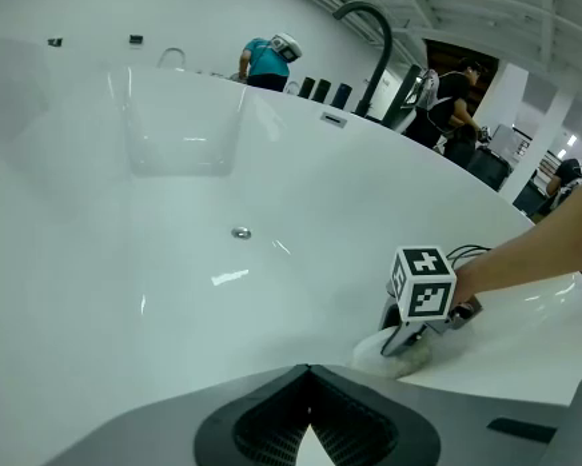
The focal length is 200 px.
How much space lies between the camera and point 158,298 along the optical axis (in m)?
0.39

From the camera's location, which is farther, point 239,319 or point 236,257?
point 236,257

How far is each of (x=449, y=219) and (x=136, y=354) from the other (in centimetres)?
64.4

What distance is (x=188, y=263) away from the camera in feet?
1.63

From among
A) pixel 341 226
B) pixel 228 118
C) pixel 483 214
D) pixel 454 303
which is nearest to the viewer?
pixel 454 303

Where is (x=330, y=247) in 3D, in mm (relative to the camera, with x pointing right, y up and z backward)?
(110, -40, -560)

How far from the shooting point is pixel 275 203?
75.0cm

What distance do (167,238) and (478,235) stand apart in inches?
29.67

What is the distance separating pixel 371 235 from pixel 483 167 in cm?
304.6

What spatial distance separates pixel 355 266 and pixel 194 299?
39.9 centimetres

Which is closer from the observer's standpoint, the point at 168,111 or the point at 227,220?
the point at 227,220

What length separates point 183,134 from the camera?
866mm

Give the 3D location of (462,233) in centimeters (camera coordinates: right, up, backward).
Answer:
(33.2, 1.3, -32.1)

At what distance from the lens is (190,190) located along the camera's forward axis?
0.80m

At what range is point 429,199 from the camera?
37.5 cm

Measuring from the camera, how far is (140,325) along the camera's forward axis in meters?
0.32

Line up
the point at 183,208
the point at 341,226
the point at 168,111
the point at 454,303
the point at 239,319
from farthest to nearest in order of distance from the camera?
the point at 168,111, the point at 183,208, the point at 341,226, the point at 239,319, the point at 454,303

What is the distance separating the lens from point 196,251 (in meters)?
0.54

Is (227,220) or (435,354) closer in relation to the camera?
(435,354)

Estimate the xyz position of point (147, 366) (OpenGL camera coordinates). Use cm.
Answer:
(-25.5, -21.8, -26.4)

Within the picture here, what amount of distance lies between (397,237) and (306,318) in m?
0.29

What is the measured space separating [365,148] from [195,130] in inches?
31.24

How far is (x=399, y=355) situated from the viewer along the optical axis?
28.7 cm
